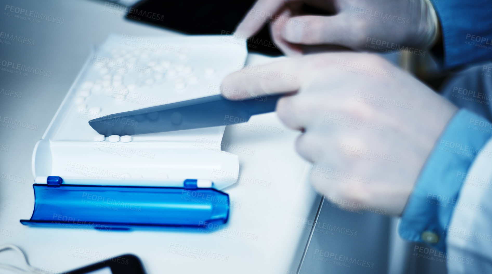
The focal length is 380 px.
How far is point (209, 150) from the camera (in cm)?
27.6
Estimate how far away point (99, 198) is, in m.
0.261
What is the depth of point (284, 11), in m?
0.391
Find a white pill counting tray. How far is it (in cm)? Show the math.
Pixel: (133, 91)
Endpoints: (32, 171), (246, 54)
Span in pixels = √((246 - 32)² + (171 - 54)²) = 244 px
Actual span ≈ 20.0 cm
Depth = focal length · actual span / span in pixels = 380 · 20.0 / 244 = 31.1 cm
